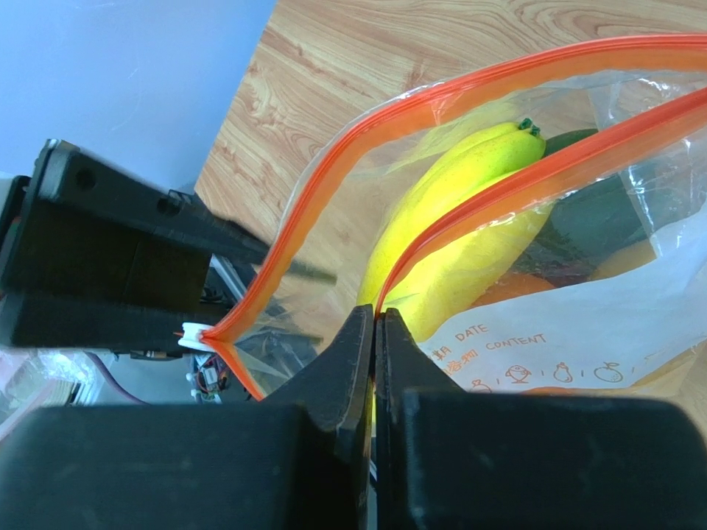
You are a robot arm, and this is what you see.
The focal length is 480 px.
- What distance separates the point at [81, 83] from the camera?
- 650 millimetres
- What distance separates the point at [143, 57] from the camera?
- 661 millimetres
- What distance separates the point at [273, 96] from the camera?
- 634 millimetres
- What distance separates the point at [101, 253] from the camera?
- 192 millimetres
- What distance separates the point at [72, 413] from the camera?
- 35 millimetres
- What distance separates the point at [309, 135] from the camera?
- 564 millimetres
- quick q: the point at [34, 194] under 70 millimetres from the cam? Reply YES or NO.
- NO
